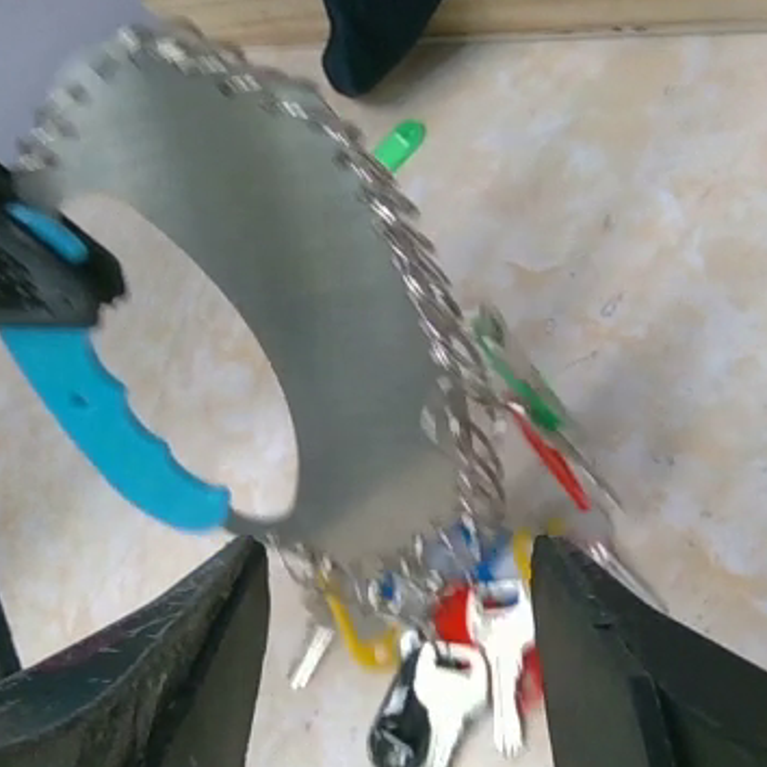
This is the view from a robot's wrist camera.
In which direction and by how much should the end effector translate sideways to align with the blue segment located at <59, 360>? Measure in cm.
9.5 centimetres left
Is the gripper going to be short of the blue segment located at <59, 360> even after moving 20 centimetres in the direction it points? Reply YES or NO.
NO
